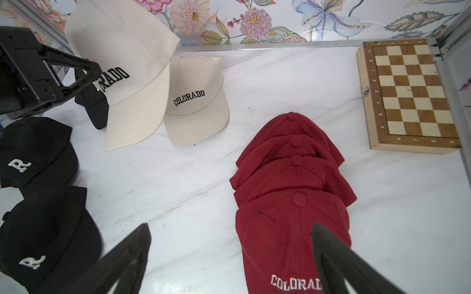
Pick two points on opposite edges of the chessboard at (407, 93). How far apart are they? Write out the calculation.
True size ≈ 24.3 cm
Opposite edges: (399, 40), (416, 151)
Size in pixels = √((416 − 399)² + (151 − 40)²) = 112 px
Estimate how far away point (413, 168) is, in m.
0.31
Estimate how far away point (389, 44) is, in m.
0.37
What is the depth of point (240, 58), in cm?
48.1
